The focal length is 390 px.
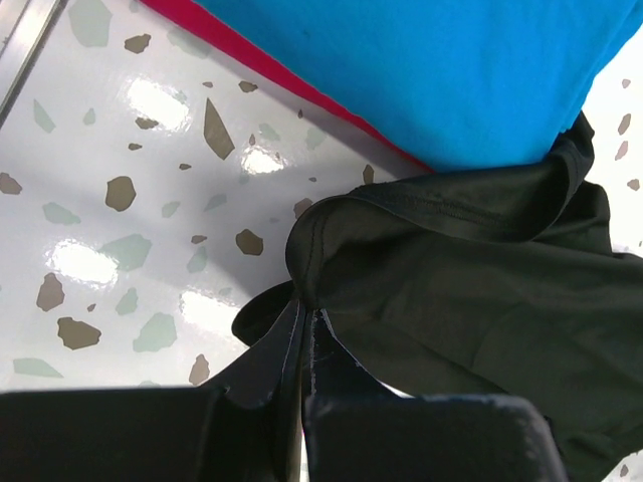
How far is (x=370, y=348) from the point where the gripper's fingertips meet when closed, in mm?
141

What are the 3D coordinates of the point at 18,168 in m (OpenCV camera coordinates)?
(-0.151, -0.037, 0.188)

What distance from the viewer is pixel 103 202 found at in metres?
0.205

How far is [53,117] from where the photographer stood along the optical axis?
0.621ft

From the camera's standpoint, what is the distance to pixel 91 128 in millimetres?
196

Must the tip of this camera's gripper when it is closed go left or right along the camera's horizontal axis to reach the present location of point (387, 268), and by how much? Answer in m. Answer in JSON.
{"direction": "right", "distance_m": 0.047}

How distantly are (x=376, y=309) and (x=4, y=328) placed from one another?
21.1 cm

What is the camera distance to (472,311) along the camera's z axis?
29.4 cm

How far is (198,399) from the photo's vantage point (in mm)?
34

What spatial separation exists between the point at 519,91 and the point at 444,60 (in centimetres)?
5.4

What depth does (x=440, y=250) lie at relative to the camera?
0.270 metres

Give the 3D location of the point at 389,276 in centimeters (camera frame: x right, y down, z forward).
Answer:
(4.0, 2.1, 25.8)

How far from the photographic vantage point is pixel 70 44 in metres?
0.186

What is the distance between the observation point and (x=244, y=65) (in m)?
0.217

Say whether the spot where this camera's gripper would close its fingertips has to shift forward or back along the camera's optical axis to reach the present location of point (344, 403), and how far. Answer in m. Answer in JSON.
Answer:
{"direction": "back", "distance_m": 0.115}

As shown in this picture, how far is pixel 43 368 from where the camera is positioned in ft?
0.694

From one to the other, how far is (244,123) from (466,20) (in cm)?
12.4

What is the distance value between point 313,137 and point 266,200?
4.8cm

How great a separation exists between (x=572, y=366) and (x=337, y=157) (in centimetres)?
28.3

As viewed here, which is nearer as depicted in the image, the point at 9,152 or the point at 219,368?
the point at 9,152

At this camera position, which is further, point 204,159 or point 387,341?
point 387,341

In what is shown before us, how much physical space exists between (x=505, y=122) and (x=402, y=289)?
122 millimetres

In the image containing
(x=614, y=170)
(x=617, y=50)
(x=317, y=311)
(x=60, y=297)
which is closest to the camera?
(x=317, y=311)

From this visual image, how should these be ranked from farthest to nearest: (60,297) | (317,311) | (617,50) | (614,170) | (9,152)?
(614,170), (617,50), (60,297), (9,152), (317,311)

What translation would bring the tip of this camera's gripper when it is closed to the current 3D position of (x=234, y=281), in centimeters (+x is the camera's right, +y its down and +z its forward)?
(-4.9, -0.1, 9.3)

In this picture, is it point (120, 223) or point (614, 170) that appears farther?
point (614, 170)

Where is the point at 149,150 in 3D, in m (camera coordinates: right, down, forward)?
(-0.095, -0.050, 0.208)
